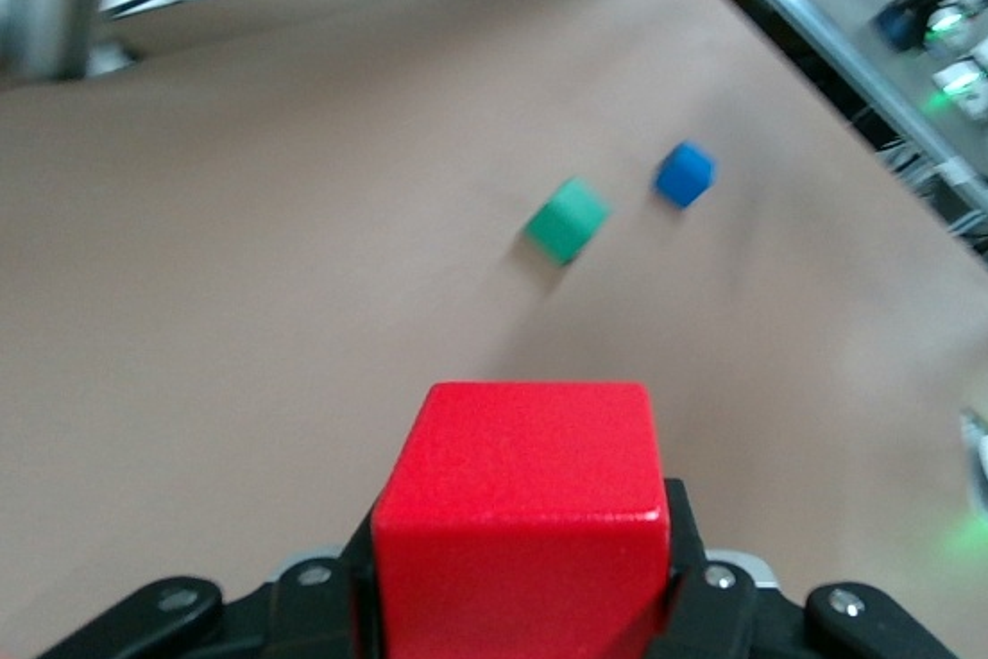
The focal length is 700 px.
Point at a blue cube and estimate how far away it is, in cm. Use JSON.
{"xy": [686, 172], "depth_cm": 79.9}
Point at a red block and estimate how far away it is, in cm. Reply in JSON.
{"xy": [523, 507], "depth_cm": 11.3}
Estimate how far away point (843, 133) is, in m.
1.416
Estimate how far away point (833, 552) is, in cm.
62.7
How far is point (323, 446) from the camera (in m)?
0.405
